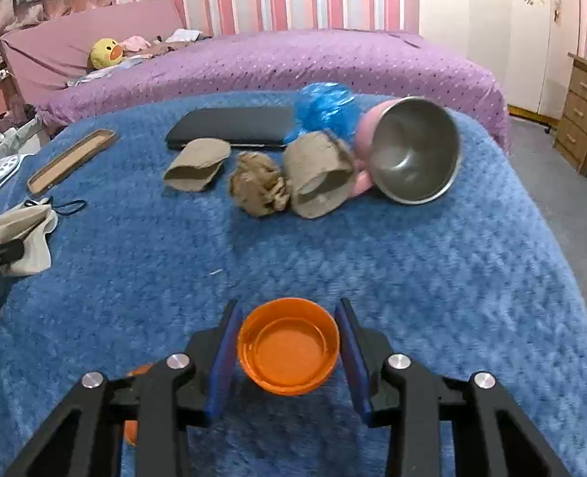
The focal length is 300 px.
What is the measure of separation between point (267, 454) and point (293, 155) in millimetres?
183

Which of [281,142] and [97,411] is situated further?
[281,142]

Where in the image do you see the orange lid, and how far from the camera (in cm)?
(288, 352), 11.1 cm

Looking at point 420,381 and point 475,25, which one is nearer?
point 420,381

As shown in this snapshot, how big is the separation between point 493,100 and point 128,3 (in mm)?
2629

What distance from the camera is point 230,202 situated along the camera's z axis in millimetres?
229

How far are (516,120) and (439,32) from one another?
942mm

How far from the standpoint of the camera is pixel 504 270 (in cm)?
15.6

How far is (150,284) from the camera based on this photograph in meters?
0.171

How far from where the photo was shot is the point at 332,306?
0.510 ft

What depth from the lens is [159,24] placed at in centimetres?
195.5

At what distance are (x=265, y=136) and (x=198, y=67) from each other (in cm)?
85.7

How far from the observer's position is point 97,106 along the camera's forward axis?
969 mm

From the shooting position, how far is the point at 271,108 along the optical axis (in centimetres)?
32.3

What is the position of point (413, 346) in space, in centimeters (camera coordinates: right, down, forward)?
(6.0, 5.4, 13.2)

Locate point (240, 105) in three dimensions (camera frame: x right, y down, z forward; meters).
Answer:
(-0.068, -0.172, 0.352)

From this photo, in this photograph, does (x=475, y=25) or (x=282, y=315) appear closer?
(x=282, y=315)

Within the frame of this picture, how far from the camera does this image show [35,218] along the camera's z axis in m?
0.207

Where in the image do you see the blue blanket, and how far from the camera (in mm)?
(430, 277), 161 mm
